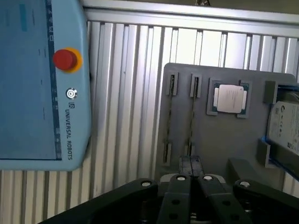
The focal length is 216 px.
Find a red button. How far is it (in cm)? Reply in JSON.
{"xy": [65, 59], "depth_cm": 29.6}
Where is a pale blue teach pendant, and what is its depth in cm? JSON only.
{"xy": [72, 33], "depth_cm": 31.1}
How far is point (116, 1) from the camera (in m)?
0.35
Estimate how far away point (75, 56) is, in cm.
30.6
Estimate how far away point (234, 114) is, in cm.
34.2
